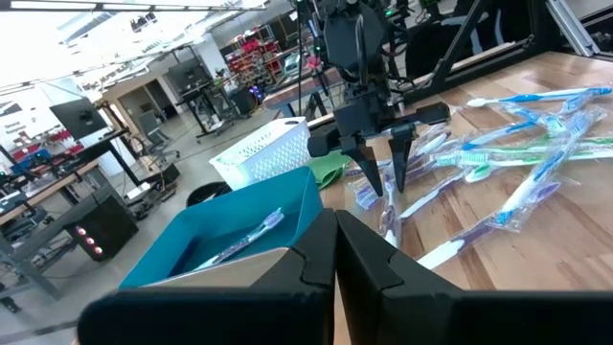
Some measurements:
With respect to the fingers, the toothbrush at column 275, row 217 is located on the left.
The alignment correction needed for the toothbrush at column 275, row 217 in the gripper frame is 6.3 centimeters to the left and 17.0 centimeters down.
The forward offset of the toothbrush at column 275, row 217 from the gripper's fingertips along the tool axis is 33.6 centimeters.
